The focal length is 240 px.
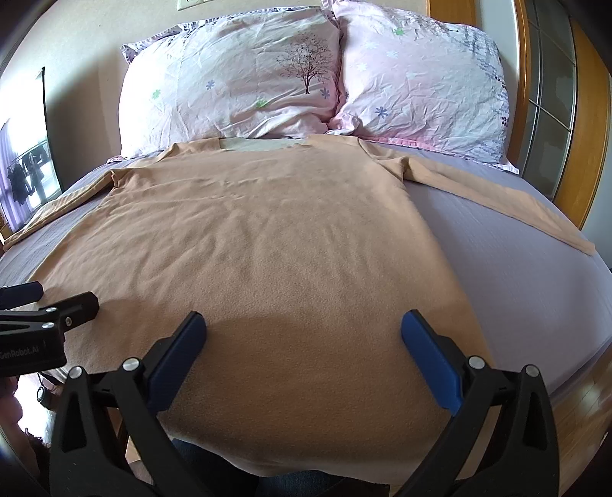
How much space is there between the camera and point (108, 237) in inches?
6.90

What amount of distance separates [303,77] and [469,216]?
396 millimetres

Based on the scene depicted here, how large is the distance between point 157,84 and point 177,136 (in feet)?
0.474

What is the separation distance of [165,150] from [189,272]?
1.282ft

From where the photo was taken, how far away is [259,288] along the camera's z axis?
13.5 centimetres

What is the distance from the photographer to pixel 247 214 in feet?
0.654

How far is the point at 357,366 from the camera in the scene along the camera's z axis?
3.84 inches

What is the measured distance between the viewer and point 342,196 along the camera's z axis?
0.743ft

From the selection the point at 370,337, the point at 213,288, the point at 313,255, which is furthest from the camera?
the point at 313,255

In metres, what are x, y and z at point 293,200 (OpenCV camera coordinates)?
(-0.012, -0.046, 0.217)

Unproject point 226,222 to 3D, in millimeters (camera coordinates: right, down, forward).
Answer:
(-66, -23, 189)

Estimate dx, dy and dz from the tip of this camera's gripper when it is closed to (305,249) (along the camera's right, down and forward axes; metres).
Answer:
(-0.001, -0.037, 0.034)

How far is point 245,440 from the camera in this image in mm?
70

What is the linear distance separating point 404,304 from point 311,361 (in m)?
0.062

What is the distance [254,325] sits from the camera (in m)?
0.115

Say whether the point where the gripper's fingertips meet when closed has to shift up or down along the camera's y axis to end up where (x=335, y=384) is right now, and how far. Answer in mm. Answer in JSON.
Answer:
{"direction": "down", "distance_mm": 22}

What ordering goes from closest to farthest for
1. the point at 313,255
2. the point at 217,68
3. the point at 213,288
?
the point at 213,288 → the point at 313,255 → the point at 217,68

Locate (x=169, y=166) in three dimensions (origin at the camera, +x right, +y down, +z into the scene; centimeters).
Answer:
(-21.6, -13.3, 31.3)

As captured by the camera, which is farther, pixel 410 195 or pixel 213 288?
pixel 410 195

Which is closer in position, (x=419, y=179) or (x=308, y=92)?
(x=419, y=179)

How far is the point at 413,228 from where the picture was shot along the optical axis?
17.7 cm

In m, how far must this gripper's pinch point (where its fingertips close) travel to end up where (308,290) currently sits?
0.014

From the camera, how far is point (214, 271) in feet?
0.475

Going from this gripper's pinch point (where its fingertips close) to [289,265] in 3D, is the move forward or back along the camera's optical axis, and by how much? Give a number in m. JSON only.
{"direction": "forward", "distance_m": 0.021}

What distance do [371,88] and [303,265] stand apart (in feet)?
1.350

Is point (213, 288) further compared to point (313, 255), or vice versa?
point (313, 255)

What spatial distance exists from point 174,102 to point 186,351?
48.5 centimetres
